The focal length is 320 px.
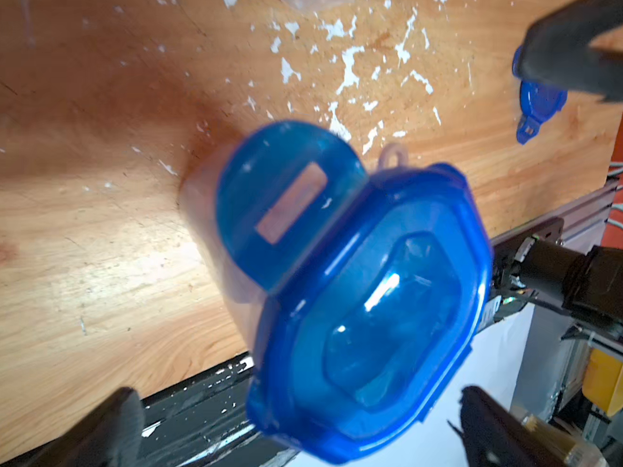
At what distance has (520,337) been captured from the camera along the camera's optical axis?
55.1 cm

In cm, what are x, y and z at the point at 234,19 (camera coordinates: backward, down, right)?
(-17.8, -11.5, -4.4)

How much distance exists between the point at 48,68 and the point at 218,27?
0.086 meters

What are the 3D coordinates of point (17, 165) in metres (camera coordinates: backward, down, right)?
(-0.146, -0.031, -0.140)

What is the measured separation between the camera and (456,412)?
50.5cm

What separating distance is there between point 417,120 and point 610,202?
557 millimetres

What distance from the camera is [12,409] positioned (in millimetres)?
177

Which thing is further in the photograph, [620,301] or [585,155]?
[585,155]

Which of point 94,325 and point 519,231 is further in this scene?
point 519,231

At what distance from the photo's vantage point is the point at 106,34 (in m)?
0.149

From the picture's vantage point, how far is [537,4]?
1.056 ft

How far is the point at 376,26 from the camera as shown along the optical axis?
230 mm

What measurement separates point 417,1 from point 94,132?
24.1 cm

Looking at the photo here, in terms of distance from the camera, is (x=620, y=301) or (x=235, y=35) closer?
(x=235, y=35)

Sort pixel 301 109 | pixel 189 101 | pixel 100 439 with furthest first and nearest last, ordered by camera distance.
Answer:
pixel 301 109
pixel 189 101
pixel 100 439

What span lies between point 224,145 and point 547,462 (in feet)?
0.621

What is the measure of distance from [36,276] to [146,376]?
9.2cm

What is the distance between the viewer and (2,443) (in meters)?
0.179

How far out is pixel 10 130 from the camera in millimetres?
141

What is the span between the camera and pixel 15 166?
14.6 cm

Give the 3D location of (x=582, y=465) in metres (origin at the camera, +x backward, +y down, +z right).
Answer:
(-0.614, 0.395, 0.492)

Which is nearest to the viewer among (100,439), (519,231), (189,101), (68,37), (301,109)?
(100,439)

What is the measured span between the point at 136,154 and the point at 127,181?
15mm
